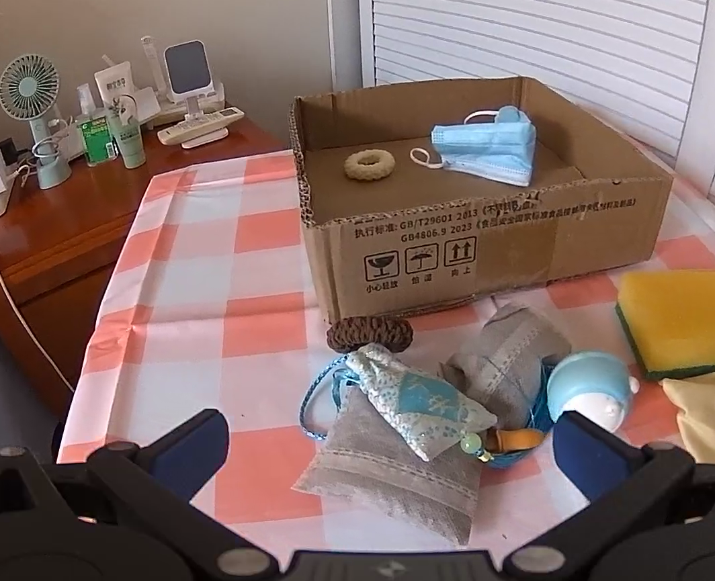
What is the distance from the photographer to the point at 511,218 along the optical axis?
0.288m

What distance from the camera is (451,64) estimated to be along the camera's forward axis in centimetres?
80.6

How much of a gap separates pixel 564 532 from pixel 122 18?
3.270ft

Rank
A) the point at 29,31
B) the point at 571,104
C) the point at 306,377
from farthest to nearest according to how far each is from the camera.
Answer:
the point at 29,31 → the point at 571,104 → the point at 306,377

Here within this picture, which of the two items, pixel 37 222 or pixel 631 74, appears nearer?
pixel 631 74

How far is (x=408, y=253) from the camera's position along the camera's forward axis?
29.1cm

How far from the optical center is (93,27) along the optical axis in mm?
735

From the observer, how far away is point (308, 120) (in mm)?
471

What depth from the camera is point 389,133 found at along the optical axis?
0.497m

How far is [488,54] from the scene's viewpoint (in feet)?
2.357

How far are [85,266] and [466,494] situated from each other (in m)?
0.541

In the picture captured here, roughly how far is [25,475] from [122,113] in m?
0.676

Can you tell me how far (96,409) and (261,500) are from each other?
0.416ft

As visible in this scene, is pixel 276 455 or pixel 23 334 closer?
pixel 276 455

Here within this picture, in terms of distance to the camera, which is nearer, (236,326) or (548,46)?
(236,326)

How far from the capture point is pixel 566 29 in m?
0.569

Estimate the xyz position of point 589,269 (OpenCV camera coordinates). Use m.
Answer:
(0.165, -0.015, 0.331)

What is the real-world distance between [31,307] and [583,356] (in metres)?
0.628

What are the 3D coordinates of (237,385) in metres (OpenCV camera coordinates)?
(-0.072, 0.056, 0.292)

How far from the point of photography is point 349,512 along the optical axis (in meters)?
0.226

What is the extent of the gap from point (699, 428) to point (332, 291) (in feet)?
0.743

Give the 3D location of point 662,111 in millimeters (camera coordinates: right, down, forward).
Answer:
(364, -219, 497)

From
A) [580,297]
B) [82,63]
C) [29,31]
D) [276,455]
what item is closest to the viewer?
[276,455]
